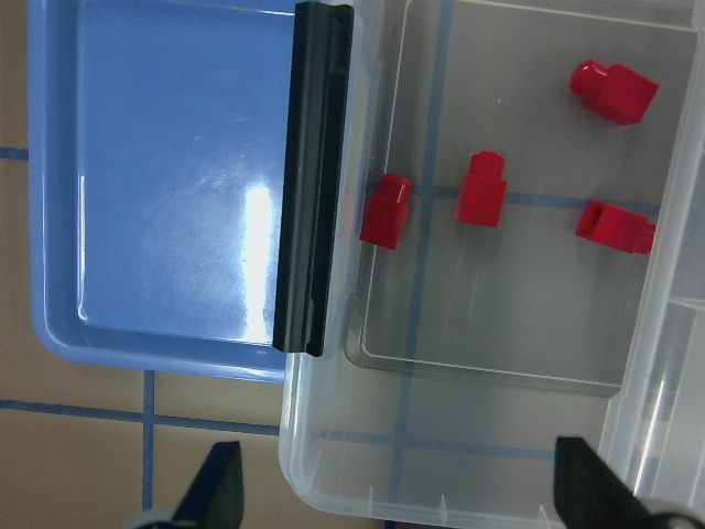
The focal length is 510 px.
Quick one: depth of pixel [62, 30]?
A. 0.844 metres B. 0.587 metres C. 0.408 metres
C
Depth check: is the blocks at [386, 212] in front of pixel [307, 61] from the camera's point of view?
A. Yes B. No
B
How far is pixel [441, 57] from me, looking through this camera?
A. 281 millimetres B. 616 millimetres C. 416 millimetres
C
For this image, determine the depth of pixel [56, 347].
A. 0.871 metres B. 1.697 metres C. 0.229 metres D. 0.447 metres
D
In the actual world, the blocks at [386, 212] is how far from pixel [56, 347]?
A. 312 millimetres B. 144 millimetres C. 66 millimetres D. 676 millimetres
A
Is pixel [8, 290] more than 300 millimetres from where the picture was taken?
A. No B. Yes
B
